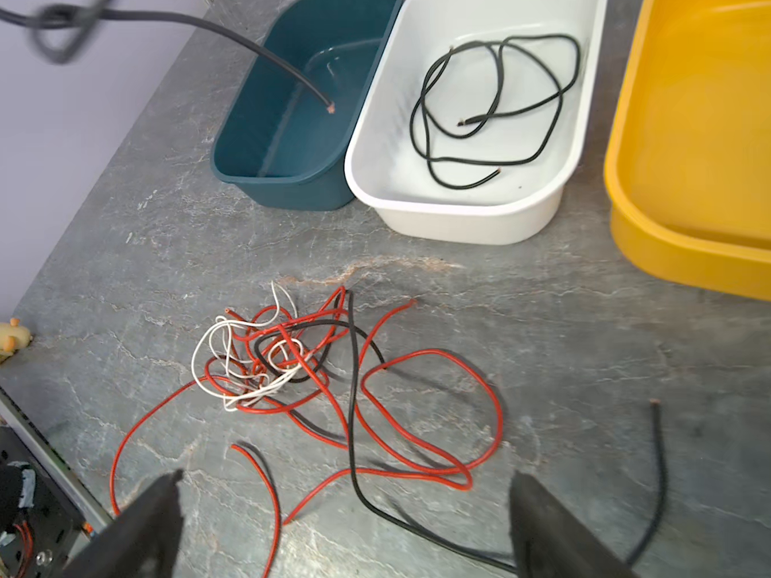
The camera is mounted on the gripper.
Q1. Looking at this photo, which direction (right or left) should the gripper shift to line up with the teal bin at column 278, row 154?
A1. left

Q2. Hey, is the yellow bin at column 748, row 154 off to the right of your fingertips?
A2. Yep.

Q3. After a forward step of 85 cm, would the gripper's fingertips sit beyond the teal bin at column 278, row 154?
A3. Yep.

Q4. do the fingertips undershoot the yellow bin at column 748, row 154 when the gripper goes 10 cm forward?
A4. Yep.

